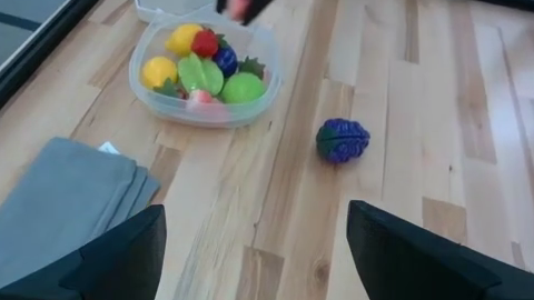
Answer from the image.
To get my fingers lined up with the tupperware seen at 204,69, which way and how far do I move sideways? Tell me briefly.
Should be 3.2 centimetres to the left.
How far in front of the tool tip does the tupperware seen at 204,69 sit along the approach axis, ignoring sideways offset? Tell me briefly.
33.4 centimetres or so.
